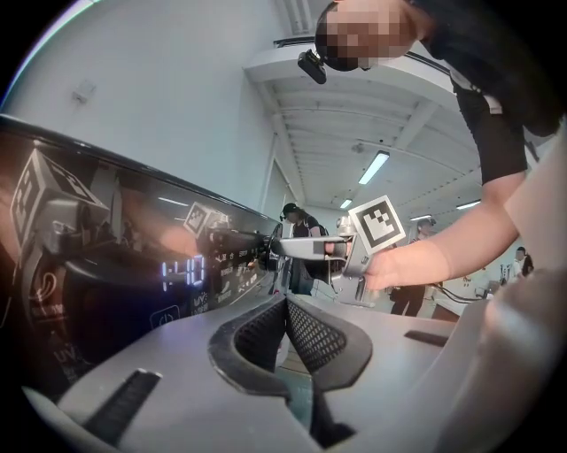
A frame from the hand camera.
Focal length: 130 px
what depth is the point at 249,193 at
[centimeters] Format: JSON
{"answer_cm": 158.4}
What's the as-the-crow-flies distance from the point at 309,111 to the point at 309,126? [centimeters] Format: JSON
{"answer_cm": 33.1}
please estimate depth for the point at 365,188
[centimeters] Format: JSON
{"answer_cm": 382.0}
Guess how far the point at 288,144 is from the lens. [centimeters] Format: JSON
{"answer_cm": 247.2}
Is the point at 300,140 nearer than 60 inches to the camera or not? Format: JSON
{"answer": false}
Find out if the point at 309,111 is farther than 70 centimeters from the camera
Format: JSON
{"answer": true}
